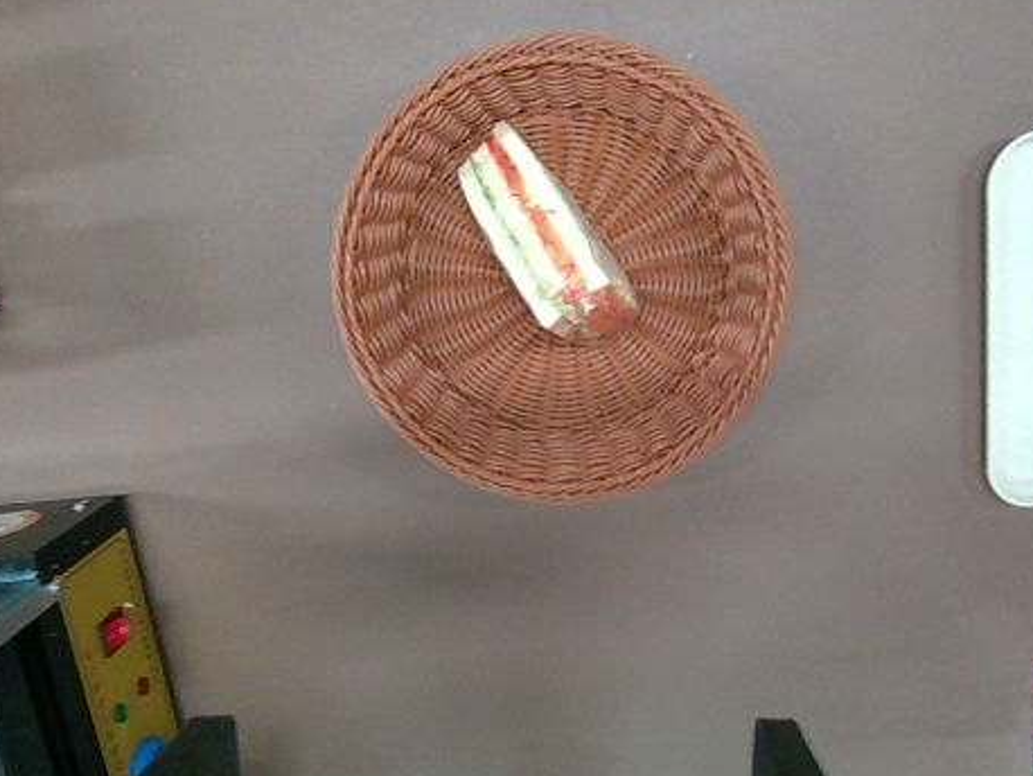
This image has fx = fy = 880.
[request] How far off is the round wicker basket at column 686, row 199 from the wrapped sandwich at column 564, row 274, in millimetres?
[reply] about 141 mm
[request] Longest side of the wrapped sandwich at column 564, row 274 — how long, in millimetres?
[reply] about 145 mm
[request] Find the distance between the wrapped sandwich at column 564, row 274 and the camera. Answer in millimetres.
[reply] about 489 mm
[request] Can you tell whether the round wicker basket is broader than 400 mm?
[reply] no
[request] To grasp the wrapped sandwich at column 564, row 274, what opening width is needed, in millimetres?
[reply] about 53 mm
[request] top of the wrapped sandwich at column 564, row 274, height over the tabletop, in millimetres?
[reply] about 129 mm
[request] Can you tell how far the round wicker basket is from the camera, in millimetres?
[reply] about 582 mm
